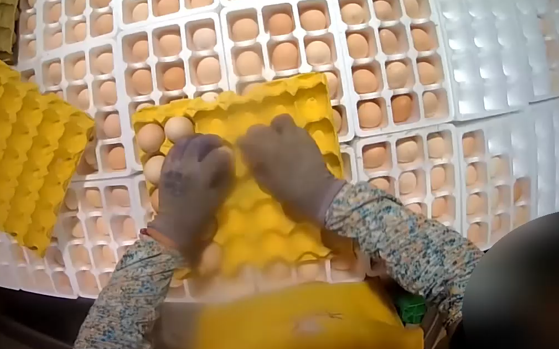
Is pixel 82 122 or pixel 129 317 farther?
pixel 82 122

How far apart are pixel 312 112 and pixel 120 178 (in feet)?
1.117

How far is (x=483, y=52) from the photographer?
515 millimetres

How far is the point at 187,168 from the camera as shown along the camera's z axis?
0.420 meters

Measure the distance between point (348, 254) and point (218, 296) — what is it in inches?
9.55

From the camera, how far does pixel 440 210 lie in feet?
1.935

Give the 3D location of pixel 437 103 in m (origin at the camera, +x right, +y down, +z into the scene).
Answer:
(0.281, -0.114, 0.545)

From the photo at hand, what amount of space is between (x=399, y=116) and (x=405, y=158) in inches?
3.10

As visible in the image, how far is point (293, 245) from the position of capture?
1.728 ft

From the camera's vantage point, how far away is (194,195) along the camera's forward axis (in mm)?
416

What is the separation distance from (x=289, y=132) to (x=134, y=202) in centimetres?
30.5

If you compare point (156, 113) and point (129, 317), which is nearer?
point (129, 317)

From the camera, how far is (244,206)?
51.9 centimetres

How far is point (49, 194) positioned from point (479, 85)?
2.604 feet

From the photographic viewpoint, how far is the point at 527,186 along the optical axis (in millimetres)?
546

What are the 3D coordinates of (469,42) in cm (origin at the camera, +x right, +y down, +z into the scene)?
(35.1, -21.9, 51.2)

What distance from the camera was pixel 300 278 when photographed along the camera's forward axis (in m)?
0.576

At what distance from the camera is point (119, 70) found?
20.02 inches

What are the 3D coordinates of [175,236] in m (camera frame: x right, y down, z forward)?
(-0.131, 0.083, 0.419)

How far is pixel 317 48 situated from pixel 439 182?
32.4 cm
